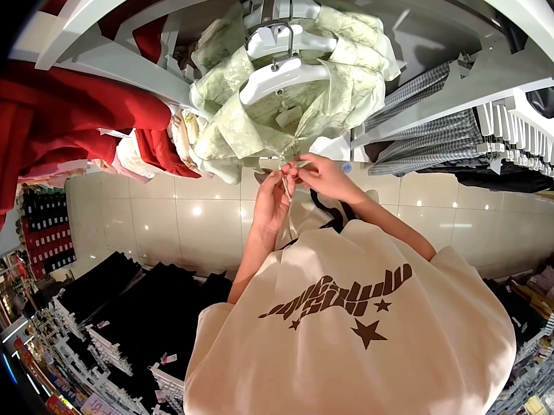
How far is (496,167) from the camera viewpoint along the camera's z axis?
15.34 inches

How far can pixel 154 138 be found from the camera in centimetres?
57.0

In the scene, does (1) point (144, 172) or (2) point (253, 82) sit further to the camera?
(1) point (144, 172)

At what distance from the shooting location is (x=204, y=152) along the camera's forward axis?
35.5 centimetres

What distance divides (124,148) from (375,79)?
2.798 ft

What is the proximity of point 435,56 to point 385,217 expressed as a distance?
719 mm

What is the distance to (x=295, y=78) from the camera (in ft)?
0.891

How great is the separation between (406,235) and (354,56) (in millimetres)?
370

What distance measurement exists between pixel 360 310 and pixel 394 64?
0.529 m

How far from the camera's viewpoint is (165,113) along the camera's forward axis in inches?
12.72

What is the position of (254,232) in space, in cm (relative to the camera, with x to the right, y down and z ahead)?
(-5.0, 5.5, 46.5)

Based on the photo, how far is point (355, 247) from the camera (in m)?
0.341

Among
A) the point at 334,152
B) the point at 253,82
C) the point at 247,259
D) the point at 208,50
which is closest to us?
the point at 253,82

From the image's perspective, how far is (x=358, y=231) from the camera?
364 mm

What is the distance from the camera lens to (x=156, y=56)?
0.886ft

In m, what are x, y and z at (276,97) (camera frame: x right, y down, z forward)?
(-0.006, -0.206, 0.368)

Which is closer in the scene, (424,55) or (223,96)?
(223,96)

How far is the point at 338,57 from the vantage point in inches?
11.63

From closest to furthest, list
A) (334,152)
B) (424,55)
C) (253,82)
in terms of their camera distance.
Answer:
(253,82) → (424,55) → (334,152)

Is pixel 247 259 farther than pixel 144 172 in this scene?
No

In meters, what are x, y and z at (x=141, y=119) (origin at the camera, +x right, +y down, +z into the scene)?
(-0.231, -0.145, 0.286)

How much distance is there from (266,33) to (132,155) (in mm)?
780

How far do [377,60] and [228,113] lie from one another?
29.4 centimetres
